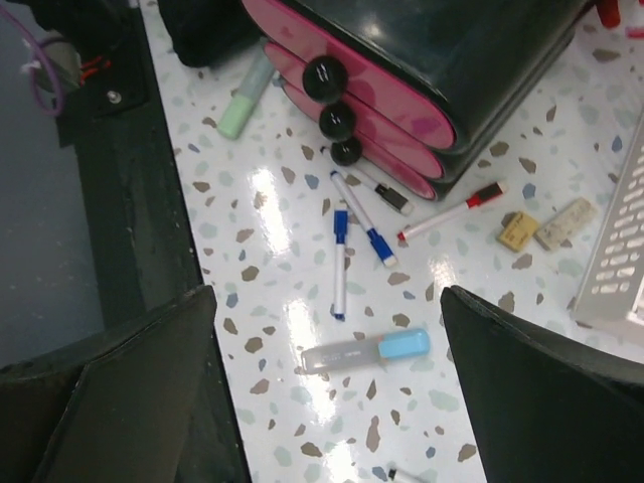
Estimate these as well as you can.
Going sideways, which direction moves the gripper away from the red-capped pen at [453, 211]: right or left?
left
Considering only the vertical axis of the image, is the red-capped pen at [453, 211] down or up from the blue cap at [407, 343]?
up
To come in line with the stationary gripper, must the blue cap at [407, 343] move to the left? Reply YES or NO.
YES
